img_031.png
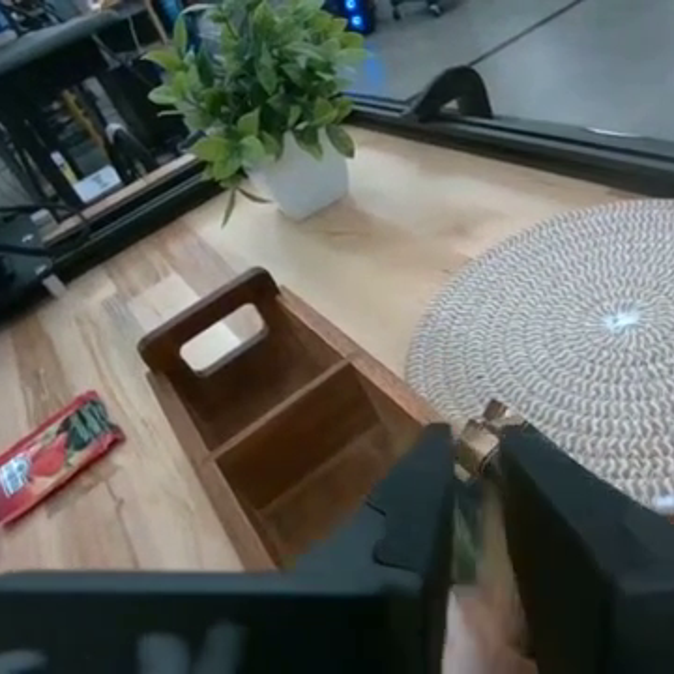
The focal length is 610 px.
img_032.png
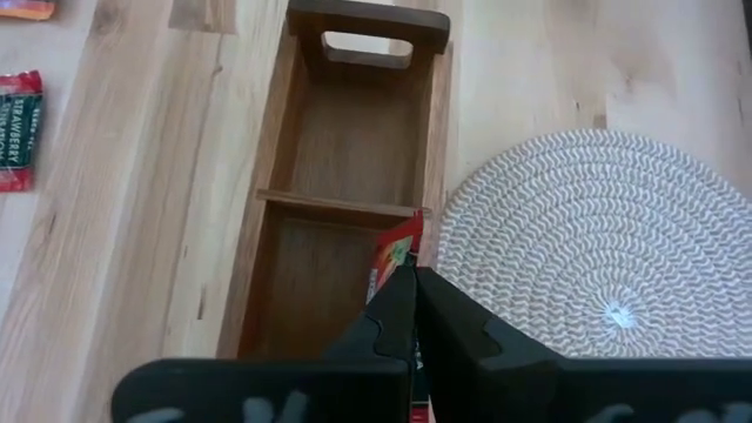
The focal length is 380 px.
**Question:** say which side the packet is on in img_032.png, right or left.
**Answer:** left

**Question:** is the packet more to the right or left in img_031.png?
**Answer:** left

